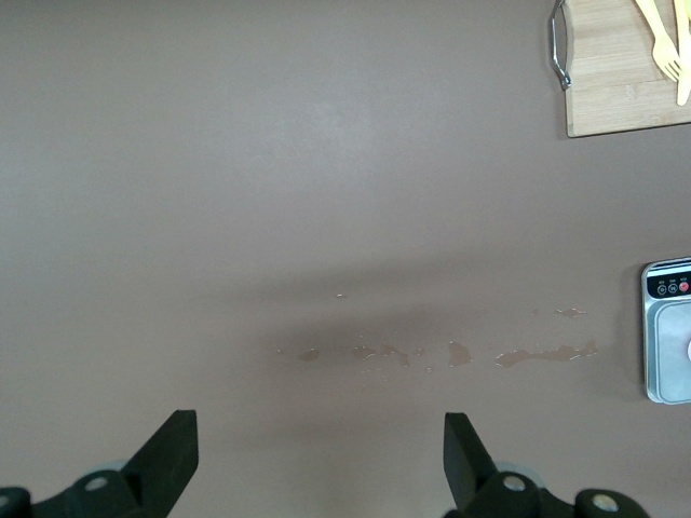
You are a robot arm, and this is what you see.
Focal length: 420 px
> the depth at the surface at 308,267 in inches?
22.2
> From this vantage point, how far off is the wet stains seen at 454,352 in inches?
23.0
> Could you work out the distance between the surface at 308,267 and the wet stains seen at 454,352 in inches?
9.3
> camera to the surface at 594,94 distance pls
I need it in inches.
20.4
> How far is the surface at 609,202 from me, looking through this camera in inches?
21.7
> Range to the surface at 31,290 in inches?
22.2
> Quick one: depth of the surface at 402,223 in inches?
21.8
